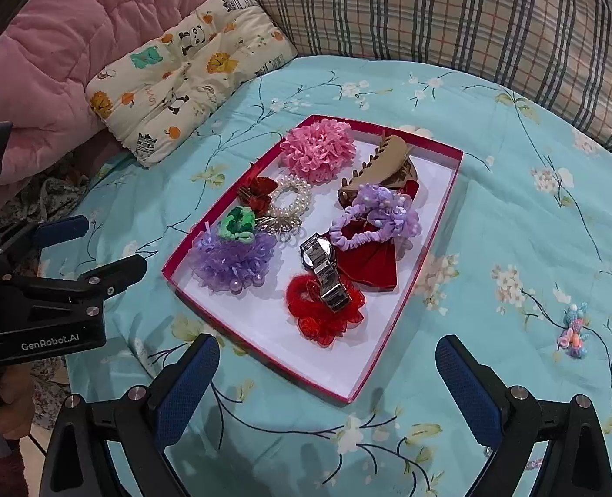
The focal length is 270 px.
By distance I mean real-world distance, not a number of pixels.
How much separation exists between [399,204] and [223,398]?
21.4 centimetres

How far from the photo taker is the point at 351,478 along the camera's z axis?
0.130 metres

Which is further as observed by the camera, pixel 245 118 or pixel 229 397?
pixel 245 118

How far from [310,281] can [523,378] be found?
0.654 ft

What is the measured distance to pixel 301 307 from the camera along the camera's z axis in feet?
0.674

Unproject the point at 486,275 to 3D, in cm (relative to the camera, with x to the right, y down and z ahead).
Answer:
(16.2, 2.3, 20.0)

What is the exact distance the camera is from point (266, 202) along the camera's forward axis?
0.876 ft

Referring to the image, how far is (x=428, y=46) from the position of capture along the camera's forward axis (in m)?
0.331

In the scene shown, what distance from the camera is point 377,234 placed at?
21.4 cm

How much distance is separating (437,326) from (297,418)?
12.9cm

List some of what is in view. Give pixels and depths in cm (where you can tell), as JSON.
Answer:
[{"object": "red-rimmed tray", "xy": [442, 204]}, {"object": "small pastel charm", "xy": [574, 331]}, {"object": "plaid pillow", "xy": [472, 18]}, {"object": "silver watch", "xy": [327, 272], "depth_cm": 20.7}, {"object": "pearl bracelet", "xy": [292, 198]}, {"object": "cartoon-print cushion", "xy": [185, 70], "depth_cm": 43.2}]

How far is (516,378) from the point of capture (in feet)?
0.485

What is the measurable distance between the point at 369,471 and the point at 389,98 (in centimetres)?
44.5

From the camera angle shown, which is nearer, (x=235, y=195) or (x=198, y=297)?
(x=198, y=297)

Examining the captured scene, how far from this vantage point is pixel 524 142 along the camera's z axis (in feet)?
0.829

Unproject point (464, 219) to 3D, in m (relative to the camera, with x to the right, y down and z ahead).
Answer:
(0.160, -0.031, 0.237)

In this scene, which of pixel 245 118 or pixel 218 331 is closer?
pixel 218 331

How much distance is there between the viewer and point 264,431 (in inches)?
6.29
